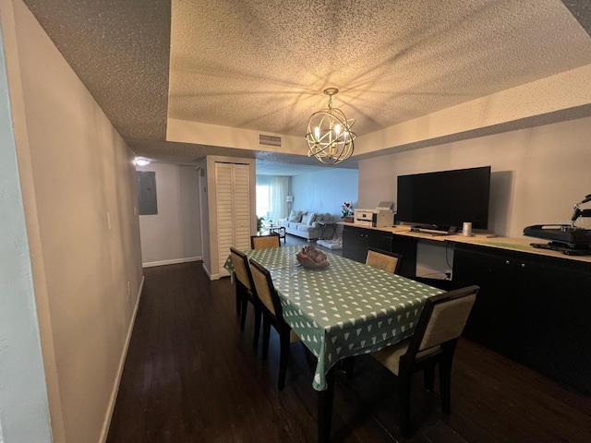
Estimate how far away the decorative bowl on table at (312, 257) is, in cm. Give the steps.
Edge pixels: (296, 257), (327, 257)
Physical span ≈ 28.2 cm
Span in pixels = 327 - 296 = 31 px
Focal length ≈ 240 px
Distance from the camera = focal length * physical span / span in pixels = 240 * 28.2 / 31 = 218.3 cm
